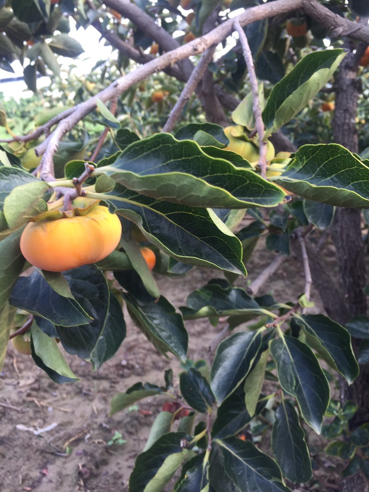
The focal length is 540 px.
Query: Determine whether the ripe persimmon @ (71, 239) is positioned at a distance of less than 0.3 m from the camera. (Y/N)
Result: N
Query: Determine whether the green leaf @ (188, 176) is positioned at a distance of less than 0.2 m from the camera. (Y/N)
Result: N
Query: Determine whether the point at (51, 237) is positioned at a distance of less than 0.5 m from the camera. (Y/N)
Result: Y
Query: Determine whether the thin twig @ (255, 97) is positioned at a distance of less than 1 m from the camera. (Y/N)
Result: Y
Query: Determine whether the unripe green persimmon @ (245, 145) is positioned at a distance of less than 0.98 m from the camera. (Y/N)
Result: Y
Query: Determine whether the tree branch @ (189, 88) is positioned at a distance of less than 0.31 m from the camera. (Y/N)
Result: N
